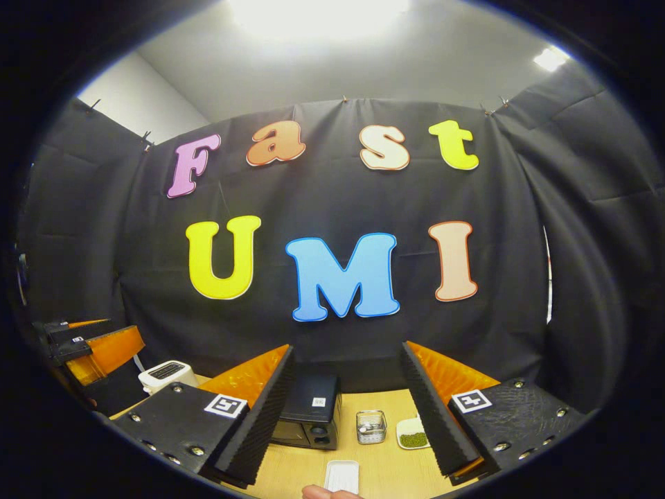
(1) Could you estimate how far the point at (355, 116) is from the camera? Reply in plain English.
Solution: Roughly 28 inches.
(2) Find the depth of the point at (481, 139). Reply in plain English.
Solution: About 26 inches from the camera.
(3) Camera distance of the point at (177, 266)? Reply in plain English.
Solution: The depth is 27 inches.
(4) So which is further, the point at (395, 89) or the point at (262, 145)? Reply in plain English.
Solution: The point at (395, 89) is more distant.
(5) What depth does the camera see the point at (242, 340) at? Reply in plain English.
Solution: Roughly 25 inches.
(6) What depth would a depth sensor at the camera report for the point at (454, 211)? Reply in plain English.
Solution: Estimated at 25 inches.
